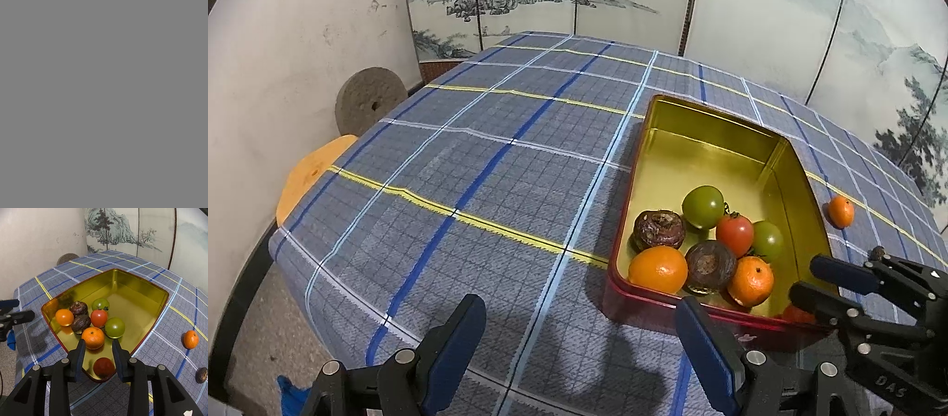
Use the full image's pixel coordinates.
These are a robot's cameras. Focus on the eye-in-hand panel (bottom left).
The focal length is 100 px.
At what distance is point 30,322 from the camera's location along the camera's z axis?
0.662ft

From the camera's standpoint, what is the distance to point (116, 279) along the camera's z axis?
29.7 centimetres

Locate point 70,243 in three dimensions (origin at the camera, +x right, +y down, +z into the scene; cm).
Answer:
(-55.5, -121.2, 133.3)

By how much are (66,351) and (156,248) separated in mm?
1043

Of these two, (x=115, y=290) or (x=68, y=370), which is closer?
(x=68, y=370)

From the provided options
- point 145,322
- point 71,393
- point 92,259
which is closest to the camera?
point 71,393

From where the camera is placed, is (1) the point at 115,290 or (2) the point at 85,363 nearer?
(2) the point at 85,363

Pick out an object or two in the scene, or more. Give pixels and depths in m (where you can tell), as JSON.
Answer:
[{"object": "loose mandarin", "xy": [191, 339]}, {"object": "red tomato", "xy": [104, 367], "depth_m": 0.114}, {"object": "tin", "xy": [139, 284], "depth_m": 0.252}]

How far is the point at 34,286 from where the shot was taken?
331 mm

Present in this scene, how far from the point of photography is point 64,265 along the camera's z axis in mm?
456

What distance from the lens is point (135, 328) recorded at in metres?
0.191

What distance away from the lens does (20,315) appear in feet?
0.331

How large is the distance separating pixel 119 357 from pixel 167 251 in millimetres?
946

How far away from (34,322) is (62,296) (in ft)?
0.352

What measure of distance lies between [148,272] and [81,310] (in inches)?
13.86

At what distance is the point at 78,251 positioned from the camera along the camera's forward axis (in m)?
1.519

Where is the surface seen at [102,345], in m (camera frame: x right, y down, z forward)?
(-0.003, 0.060, 0.167)

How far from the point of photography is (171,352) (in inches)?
5.86
